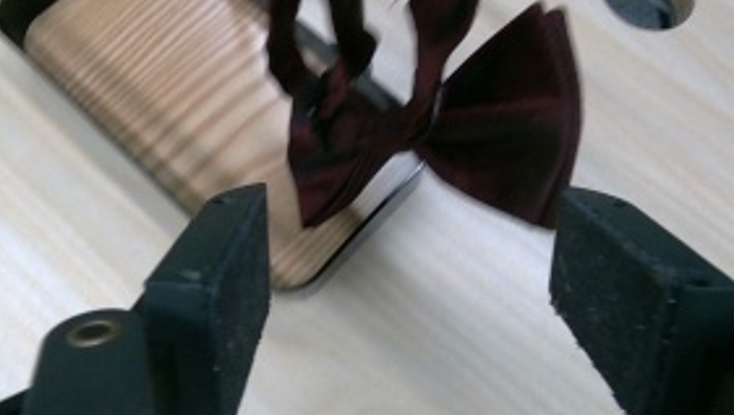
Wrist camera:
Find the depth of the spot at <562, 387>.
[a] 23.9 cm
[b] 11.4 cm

[a] 23.9 cm

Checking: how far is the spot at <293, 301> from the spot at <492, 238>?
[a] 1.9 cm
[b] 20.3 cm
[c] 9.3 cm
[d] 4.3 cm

[c] 9.3 cm

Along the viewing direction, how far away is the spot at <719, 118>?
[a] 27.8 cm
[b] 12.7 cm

[a] 27.8 cm

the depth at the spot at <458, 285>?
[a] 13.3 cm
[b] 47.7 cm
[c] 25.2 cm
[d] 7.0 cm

[c] 25.2 cm

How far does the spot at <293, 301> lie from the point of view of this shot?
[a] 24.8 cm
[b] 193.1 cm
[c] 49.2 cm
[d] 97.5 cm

[a] 24.8 cm

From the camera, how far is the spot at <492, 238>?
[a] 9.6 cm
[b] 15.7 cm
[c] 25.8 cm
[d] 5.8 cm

[c] 25.8 cm

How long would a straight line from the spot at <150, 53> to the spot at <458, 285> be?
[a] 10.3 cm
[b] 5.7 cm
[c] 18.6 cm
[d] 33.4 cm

[c] 18.6 cm

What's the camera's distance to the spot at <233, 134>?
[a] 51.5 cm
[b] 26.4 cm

[b] 26.4 cm

